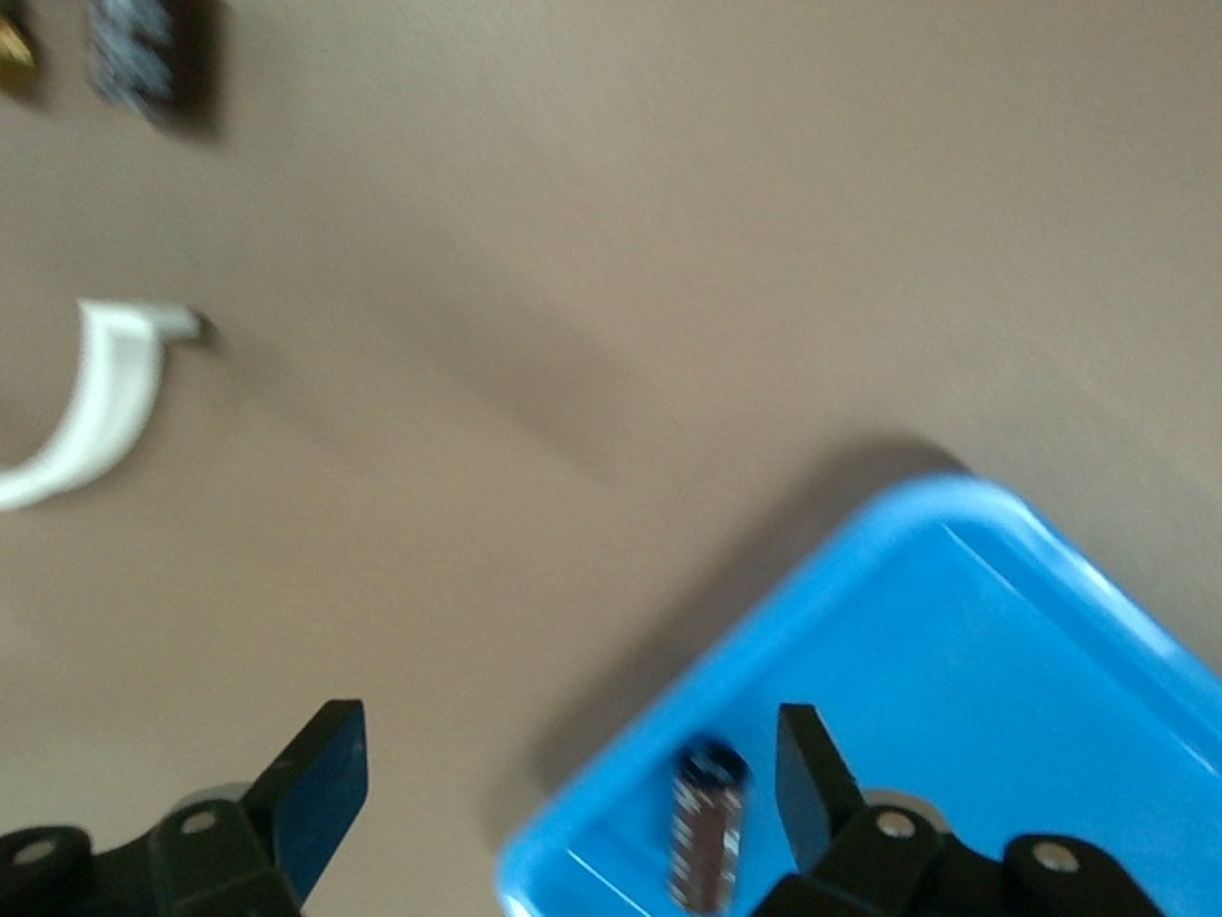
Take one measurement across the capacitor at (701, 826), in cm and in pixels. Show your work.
Real span ~ 2.7 cm
Opposite edges: (672, 823), (740, 831)
Apparent span = sqrt((740 - 672)**2 + (831 - 823)**2) = 68 px
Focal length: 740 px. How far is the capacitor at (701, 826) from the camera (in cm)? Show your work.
Depth = focal length * real span / apparent span = 740 * 2.7 / 68 = 29.4 cm
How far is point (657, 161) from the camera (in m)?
0.251
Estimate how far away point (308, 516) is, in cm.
30.5
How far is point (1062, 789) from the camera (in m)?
0.289
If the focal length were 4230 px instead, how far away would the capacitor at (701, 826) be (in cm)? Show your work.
Depth = focal length * real span / apparent span = 4230 * 2.7 / 68 = 168.0 cm
